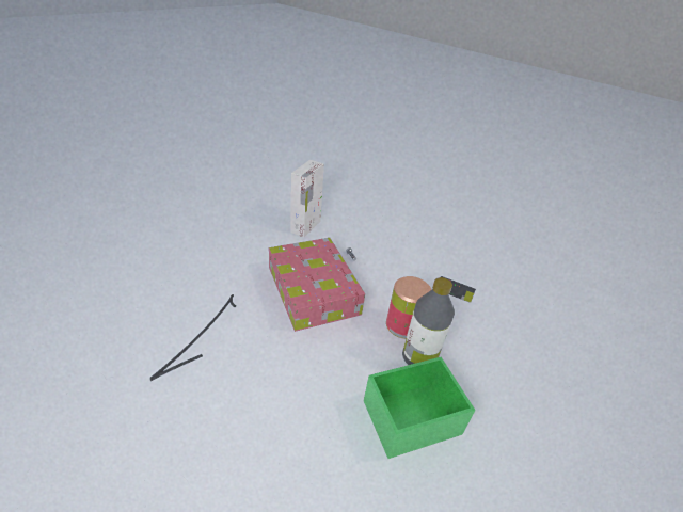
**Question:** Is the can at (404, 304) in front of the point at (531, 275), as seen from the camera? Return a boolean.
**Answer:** true

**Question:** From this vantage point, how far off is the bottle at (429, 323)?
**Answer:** 69.2 cm

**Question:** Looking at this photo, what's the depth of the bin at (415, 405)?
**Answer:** 70.6 cm

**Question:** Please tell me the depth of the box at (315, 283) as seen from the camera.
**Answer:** 83.9 cm

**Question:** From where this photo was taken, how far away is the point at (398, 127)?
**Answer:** 173.7 cm

